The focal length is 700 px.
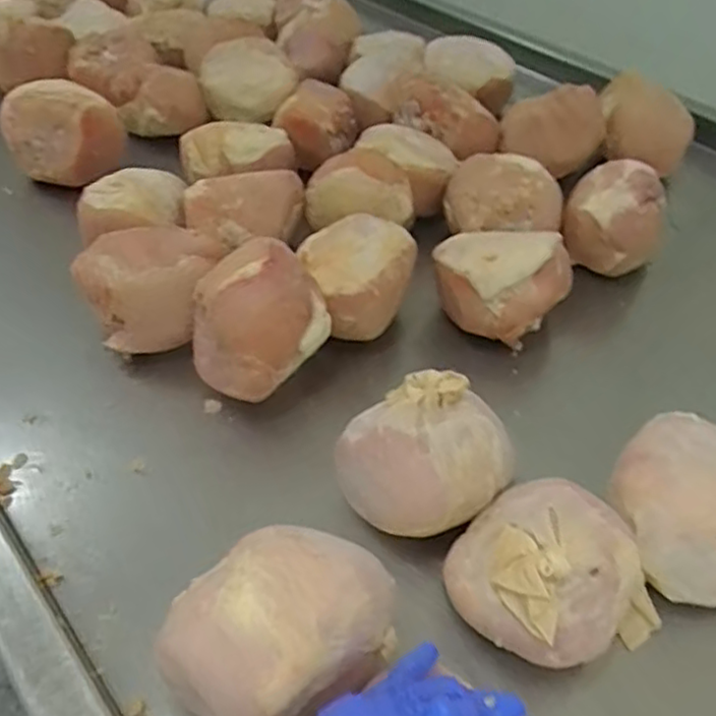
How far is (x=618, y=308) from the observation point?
0.80 m

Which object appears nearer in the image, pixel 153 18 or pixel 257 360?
pixel 257 360

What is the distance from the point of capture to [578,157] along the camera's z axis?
34.85 inches

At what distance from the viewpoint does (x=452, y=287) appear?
681 mm

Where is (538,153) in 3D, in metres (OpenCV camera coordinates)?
(0.227, -0.258, 0.882)

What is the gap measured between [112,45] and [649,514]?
957 millimetres

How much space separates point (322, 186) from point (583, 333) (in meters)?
0.34

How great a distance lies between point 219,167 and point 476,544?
0.53 meters

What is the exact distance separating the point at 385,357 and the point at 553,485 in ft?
0.82

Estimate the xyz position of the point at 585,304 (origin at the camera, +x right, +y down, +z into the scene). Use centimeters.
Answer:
(25.7, -6.0, 79.4)

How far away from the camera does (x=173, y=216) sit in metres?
0.72

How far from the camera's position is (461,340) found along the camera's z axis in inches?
29.32

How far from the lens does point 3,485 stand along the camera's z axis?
1.814ft

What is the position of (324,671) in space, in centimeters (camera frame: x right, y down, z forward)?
(-1.8, 16.9, 37.9)

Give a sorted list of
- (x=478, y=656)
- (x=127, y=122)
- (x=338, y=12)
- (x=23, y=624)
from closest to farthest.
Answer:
(x=23, y=624)
(x=478, y=656)
(x=127, y=122)
(x=338, y=12)

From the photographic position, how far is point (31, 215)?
0.91 meters

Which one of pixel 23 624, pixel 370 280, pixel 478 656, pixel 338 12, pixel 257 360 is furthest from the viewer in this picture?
pixel 338 12

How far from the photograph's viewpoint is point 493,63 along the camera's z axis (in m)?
0.97

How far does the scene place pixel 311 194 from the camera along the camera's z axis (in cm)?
76.3

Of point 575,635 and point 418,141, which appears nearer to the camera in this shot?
point 575,635

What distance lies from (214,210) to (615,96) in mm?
553

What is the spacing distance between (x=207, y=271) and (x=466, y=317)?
25.2 cm

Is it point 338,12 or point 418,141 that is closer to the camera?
point 418,141
